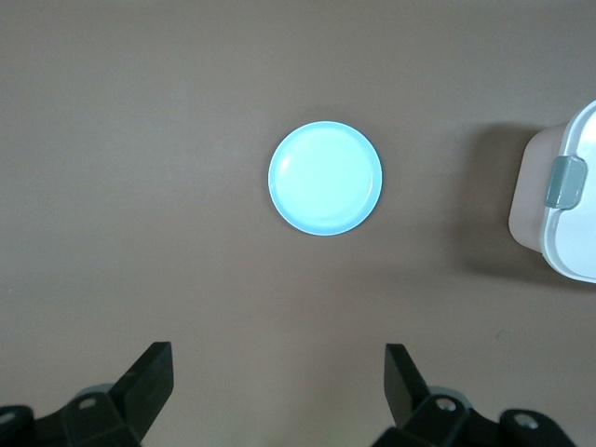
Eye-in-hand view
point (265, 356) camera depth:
653 mm.
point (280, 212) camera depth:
603 mm.
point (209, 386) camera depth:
664 mm.
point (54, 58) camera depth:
598 mm.
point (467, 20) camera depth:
571 mm.
